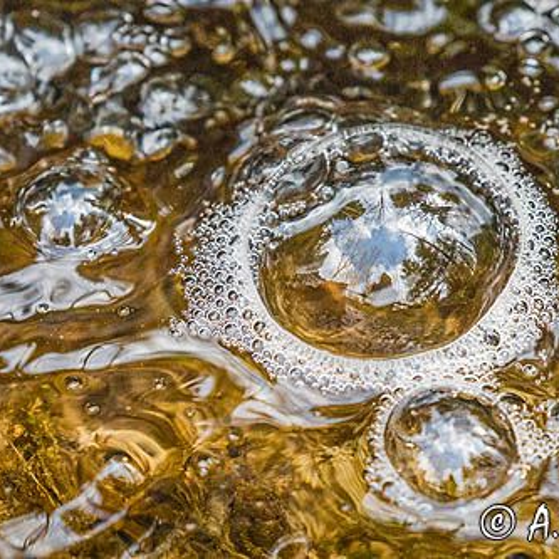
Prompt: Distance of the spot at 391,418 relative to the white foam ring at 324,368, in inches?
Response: 0.6 in

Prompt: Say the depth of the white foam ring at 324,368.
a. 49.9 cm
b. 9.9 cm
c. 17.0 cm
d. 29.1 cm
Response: d. 29.1 cm

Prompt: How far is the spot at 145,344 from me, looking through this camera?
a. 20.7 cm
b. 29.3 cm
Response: b. 29.3 cm

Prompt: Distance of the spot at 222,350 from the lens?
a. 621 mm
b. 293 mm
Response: b. 293 mm

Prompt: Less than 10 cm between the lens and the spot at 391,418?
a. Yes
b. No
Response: b. No

